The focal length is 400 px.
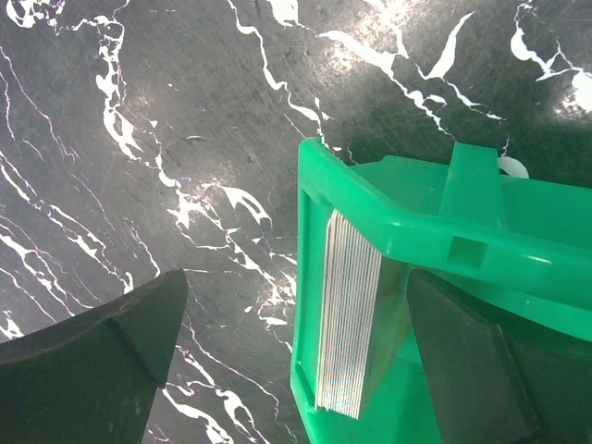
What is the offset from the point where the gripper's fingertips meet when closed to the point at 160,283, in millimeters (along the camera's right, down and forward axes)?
(-43, -1, -22)

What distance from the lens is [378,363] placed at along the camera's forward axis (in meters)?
0.15

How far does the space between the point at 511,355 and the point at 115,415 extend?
8.7 centimetres

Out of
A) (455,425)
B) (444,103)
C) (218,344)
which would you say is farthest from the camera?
(218,344)

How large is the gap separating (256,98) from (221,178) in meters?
0.04

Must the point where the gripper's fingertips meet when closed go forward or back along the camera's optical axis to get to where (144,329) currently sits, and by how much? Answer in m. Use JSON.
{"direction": "back", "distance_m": 0.039}

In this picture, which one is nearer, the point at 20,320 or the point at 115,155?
the point at 115,155

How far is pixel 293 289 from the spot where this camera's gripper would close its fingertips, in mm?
59

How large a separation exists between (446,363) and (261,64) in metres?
0.13

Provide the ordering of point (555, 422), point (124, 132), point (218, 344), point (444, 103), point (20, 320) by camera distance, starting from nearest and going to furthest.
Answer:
point (555, 422), point (444, 103), point (124, 132), point (218, 344), point (20, 320)

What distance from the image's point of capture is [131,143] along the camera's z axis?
0.20m

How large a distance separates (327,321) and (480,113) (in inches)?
3.54

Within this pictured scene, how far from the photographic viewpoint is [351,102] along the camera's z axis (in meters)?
0.15

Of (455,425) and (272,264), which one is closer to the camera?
(455,425)

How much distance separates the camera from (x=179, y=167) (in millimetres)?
200

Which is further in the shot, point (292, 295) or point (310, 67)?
point (292, 295)

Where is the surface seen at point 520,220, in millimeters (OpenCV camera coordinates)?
(62, 0, 110)

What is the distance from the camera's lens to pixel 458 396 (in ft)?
0.33

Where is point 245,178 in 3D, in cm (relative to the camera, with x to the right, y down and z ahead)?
(-2.4, -2.0, 18.8)

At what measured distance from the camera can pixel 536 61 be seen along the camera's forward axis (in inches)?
5.03

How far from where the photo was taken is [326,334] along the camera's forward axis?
0.14 metres

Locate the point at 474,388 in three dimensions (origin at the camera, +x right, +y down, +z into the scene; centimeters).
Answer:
(4.2, 3.9, 9.2)

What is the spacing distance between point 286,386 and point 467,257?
0.616 ft

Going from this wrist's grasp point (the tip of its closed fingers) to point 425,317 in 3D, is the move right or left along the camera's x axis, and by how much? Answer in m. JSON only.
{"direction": "right", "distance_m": 0.041}

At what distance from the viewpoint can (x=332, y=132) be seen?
16.3 cm

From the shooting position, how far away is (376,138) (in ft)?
0.52

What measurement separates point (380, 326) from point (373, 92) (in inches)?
3.38
